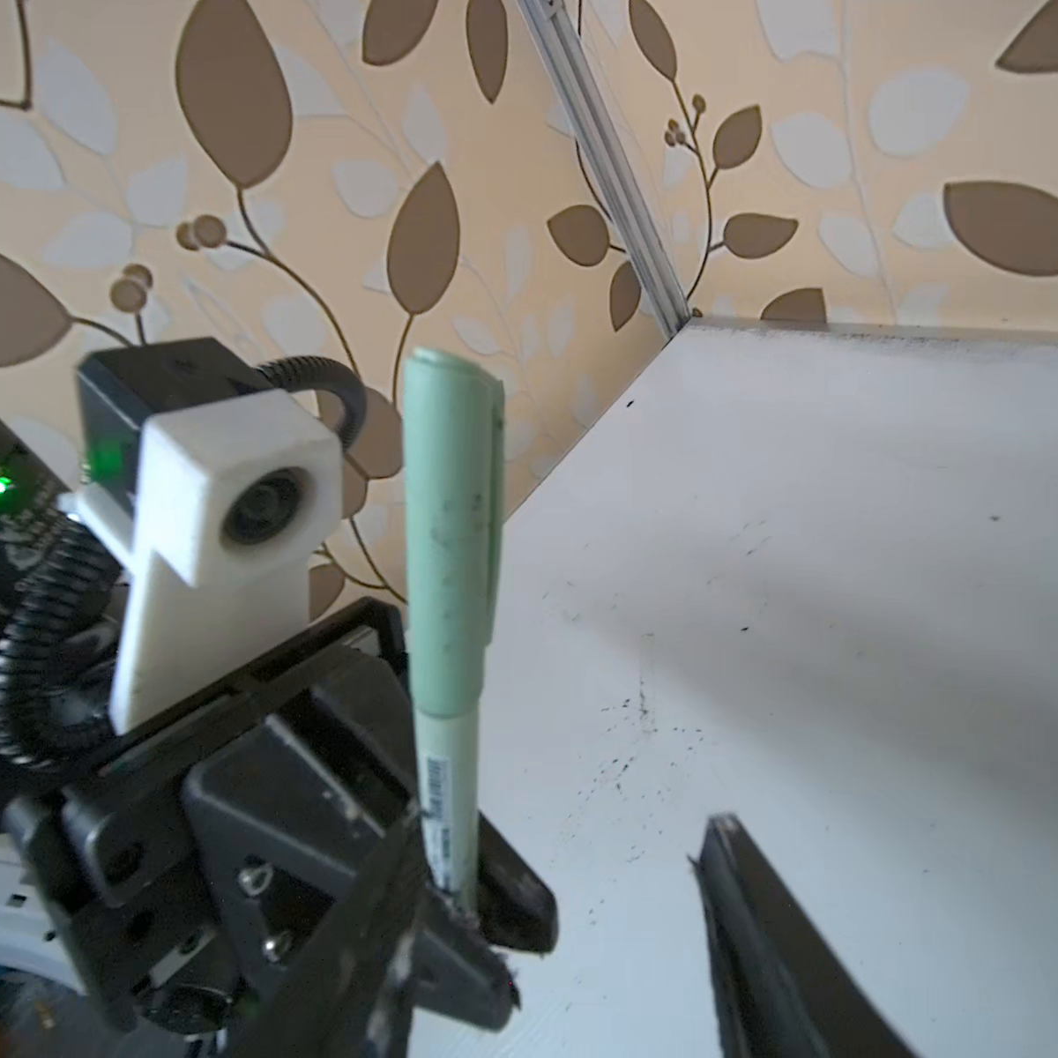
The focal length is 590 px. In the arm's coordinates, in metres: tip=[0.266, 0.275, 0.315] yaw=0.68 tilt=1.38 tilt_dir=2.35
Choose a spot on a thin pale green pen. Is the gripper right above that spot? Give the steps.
Thin pale green pen: at (450, 394)
Going straight down, the gripper lands: below the image
Gap right in the image ≈ 0.016 m
Gap up in the image ≈ 0.031 m
Image right, in the arm's axes = (cos(yaw), sin(yaw)) = (cos(0.68), sin(0.68)) = (0.778, 0.629)
Image up, in the arm's axes = (-sin(yaw), cos(yaw)) = (-0.629, 0.778)
Move = gap right × image right + gap up × image up = 0.016 × (0.778, 0.629) + 0.031 × (-0.629, 0.778) = (-0.007, 0.034) m
Target = tip + move = (0.266, 0.275) + (-0.007, 0.034) = (0.259, 0.309) m
Distance to move = √((-0.007)² + 0.034²) = 0.035 m
Lined up (within 0.02 m)? 0.035 ≥ 0.02, so no
